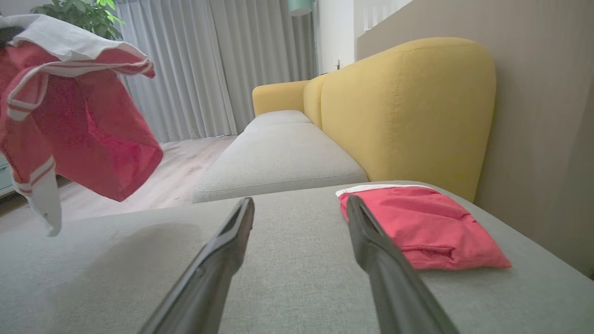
Between the surface at <197, 112> and the surface at <315, 295>, the greater distance from the camera belongs to the surface at <197, 112>.
The z-distance from the camera to the surface at <473, 120> is 592mm.
Of the surface at <457, 82> and the surface at <344, 297>, nearest the camera position is the surface at <344, 297>.
The actual distance between the surface at <315, 295> and the surface at <336, 308> is close to 25mm.
In the comparison between the surface at <414, 138> and the surface at <336, 308>, the closer to the camera is the surface at <336, 308>.
The direct distance between the surface at <473, 120> and the surface at <457, 82> works out to 115mm.
